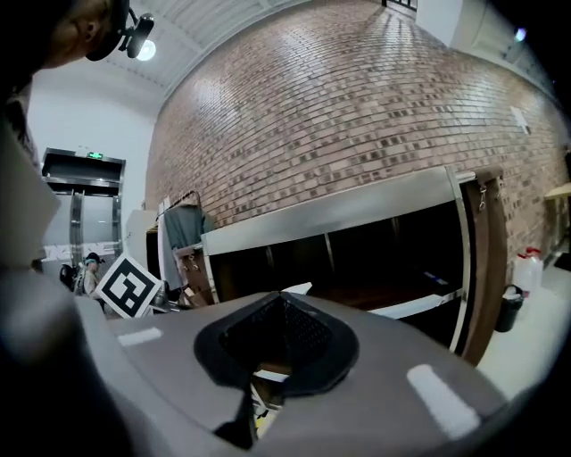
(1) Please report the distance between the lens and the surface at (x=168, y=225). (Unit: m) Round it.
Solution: 0.72 metres
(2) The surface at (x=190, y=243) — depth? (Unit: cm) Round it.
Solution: 84 centimetres
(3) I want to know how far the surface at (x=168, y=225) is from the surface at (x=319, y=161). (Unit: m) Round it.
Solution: 1.05 metres
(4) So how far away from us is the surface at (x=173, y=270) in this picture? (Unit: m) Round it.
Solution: 0.65 metres
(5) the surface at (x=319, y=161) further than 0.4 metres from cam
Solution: Yes
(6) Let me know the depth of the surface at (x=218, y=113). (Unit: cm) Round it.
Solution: 114 centimetres
